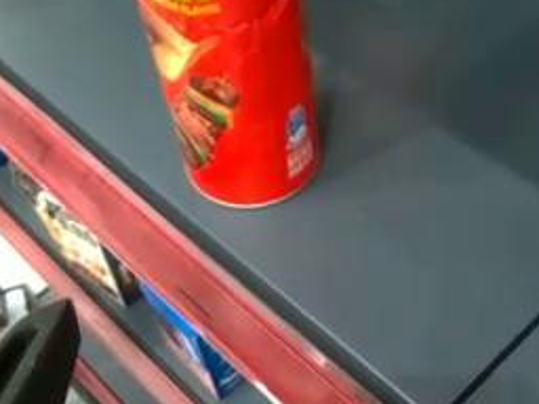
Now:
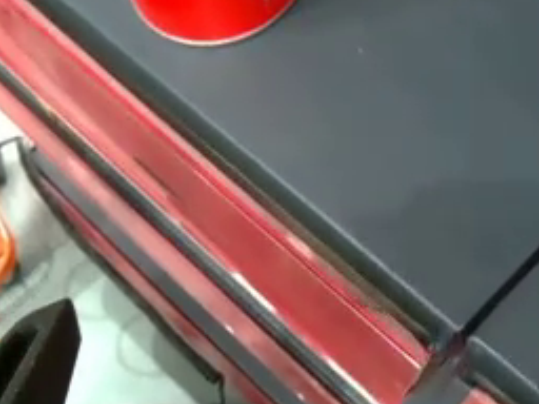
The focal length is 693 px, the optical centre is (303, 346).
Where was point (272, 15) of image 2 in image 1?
[293, 190]
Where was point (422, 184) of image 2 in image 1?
[405, 312]
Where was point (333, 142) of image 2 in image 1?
[338, 279]
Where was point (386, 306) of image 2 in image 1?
[377, 401]
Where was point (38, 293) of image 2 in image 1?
out of view
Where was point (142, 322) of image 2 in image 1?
out of view
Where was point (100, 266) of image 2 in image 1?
out of view
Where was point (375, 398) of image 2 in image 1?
out of view
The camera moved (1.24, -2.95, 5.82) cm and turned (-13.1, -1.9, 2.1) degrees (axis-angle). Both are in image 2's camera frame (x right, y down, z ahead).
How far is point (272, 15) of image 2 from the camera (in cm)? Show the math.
Same point in image 1: (293, 190)
Lens distortion: small
Corrected for the turn = (293, 190) rotated by (13.1, 1.9, -2.1) degrees = (307, 11)
Disparity in x = 307 − 272 = 35 px
Pixels from centre = 307 − 303 = 4 px
Depth = (focal length × move right − pixels from centre × move ahead) ÷ disparity = (693 × 1.24 − 4 × 5.82) ÷ 35 = (859.32 − 23.28) ÷ 35 = 836.04 ÷ 35 = 23.9 cm
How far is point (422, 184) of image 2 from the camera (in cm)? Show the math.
Same point in image 1: (405, 312)
Lens distortion: small
Corrected for the turn = (405, 312) rotated by (13.1, 1.9, -2.1) degrees = (429, 143)
Disparity in y = 143 − 184 = -41 px
Pixels from centre = 143 − 346 = -203 px
Depth = (focal length × move down − pixels from centre × move ahead) ÷ disparity = (693 × (-2.95) − (-203) × 5.82) ÷ (-41) = (-2044.35 − (-1181.46)) ÷ (-41) = -862.89 ÷ (-41) = 21.0 cm
